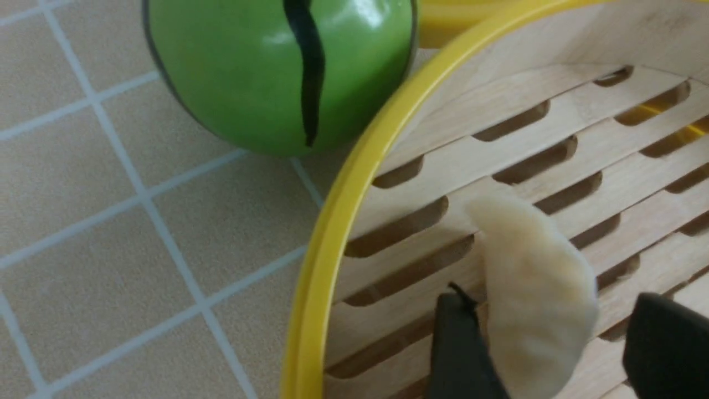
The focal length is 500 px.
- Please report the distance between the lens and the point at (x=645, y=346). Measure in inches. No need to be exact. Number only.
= 4
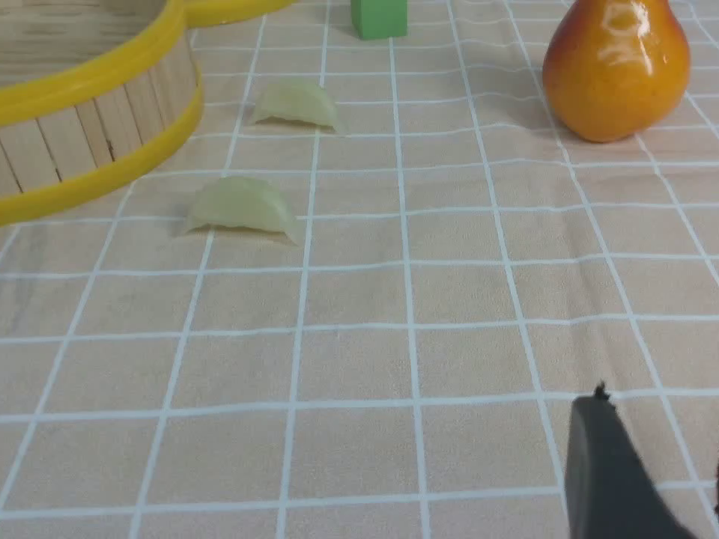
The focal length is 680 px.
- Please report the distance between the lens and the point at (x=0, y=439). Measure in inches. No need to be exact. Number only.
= 10
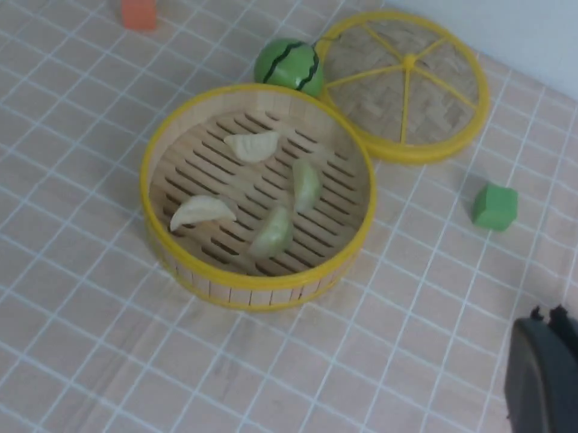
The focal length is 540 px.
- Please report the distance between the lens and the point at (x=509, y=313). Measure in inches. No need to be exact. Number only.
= 22
